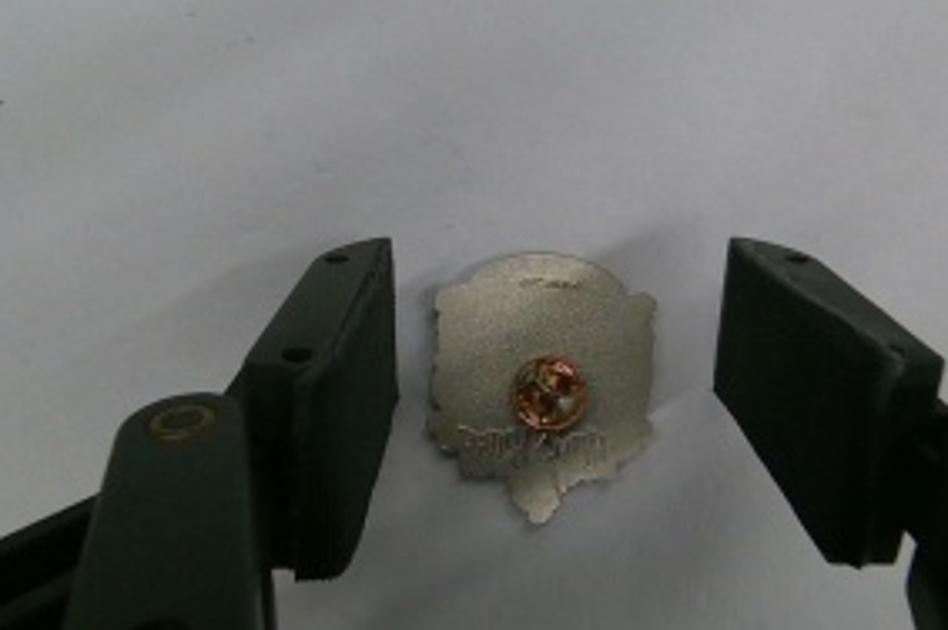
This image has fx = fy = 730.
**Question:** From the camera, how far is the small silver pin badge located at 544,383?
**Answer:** 112 mm

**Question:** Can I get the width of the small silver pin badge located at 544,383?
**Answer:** 34 mm

